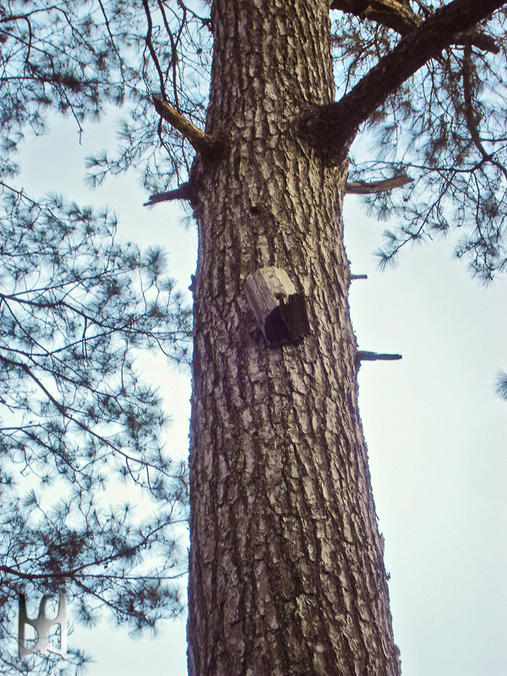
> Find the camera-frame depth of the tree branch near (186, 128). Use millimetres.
~2601 millimetres.
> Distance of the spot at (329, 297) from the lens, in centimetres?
~248.1 centimetres.
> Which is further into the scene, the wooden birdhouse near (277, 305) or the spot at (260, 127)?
The spot at (260, 127).
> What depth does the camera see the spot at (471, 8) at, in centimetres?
~239.3 centimetres.
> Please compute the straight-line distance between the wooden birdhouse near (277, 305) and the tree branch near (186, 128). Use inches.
~31.1 inches.
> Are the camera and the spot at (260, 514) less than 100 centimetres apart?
No.
